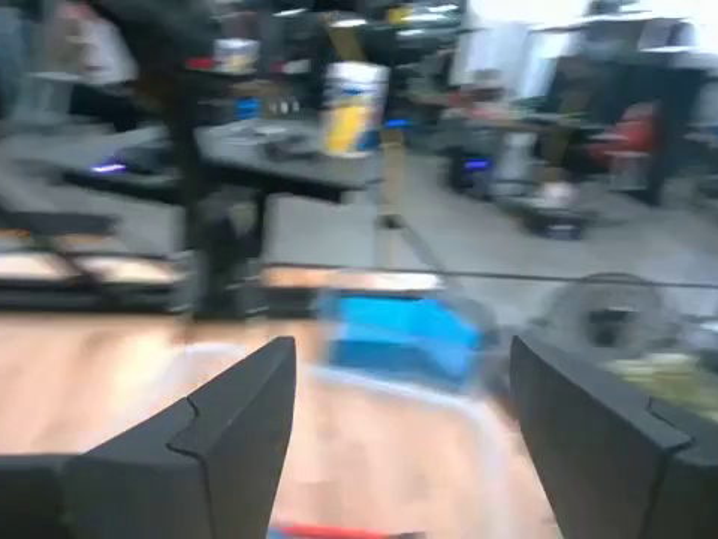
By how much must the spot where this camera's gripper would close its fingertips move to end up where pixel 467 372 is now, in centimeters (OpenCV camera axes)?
(13.0, 11.4, 51.9)

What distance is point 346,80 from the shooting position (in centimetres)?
112.8

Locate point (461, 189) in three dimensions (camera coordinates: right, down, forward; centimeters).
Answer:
(116.0, -90.3, 546.4)

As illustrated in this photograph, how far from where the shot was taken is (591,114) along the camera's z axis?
16.122 ft

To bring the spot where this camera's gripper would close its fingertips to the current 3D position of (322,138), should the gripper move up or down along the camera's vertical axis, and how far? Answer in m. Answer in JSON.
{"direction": "up", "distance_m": 0.376}

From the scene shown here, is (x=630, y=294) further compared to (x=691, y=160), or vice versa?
(x=691, y=160)

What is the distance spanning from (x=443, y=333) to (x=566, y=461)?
0.585 m

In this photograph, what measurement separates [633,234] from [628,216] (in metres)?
0.504

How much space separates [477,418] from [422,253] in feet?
9.915

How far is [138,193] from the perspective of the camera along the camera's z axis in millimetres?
1065

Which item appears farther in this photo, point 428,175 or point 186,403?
point 428,175

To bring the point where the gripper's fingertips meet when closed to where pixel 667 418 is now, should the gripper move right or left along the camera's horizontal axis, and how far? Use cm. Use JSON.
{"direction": "right", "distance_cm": 3.2}

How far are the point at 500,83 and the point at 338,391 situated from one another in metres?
5.487

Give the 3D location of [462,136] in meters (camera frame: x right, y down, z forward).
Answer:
(1.174, -1.491, 5.445)

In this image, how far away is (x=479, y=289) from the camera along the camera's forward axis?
10.327 feet

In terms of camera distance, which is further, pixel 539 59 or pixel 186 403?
pixel 539 59

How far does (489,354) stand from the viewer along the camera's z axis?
60.8 cm

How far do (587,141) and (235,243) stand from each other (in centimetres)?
502.7

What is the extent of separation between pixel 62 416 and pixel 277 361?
51.6 cm

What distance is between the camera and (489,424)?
1.917 feet

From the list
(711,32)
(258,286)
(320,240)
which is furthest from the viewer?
(711,32)

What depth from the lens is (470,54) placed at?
5.391m

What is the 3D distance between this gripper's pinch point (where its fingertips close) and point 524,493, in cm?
47.2

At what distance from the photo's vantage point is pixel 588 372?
8.3 cm

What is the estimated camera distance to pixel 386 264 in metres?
3.294

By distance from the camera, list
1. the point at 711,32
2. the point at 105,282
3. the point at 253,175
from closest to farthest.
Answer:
the point at 105,282 → the point at 253,175 → the point at 711,32

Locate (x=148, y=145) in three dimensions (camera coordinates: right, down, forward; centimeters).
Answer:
(-50.8, -29.9, 116.9)
